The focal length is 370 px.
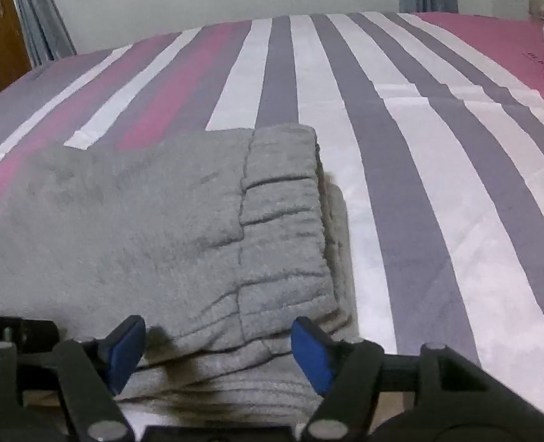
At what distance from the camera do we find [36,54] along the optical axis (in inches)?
55.19

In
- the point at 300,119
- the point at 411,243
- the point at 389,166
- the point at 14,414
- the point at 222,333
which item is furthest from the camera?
the point at 300,119

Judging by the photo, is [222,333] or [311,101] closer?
[222,333]

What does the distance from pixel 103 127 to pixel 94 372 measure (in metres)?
0.472

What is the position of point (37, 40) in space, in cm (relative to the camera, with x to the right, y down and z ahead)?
(-110.8, -91.6, 136.3)

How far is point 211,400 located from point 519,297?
0.200 metres

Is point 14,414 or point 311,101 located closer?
point 14,414

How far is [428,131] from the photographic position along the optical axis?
35.8 centimetres

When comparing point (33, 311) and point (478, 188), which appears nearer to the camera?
point (33, 311)

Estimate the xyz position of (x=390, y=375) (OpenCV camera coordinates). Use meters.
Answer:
(0.032, 0.039, 0.085)

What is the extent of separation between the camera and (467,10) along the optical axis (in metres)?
1.475

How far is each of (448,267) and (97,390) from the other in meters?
0.225

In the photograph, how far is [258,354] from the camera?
17.0 centimetres

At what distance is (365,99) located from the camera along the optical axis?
0.434 metres

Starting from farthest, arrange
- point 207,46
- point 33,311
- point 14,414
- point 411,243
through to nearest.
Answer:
point 207,46 > point 411,243 > point 33,311 > point 14,414

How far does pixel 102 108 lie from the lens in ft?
1.758

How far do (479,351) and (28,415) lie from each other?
21.0cm

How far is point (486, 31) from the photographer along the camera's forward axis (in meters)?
0.738

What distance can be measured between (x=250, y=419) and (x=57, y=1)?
2021 mm

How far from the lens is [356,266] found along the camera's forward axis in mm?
235

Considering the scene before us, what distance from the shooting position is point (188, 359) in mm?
170

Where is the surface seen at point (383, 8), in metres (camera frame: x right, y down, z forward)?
(0.585, -1.043, 1.536)

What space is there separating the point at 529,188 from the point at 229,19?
1.638m
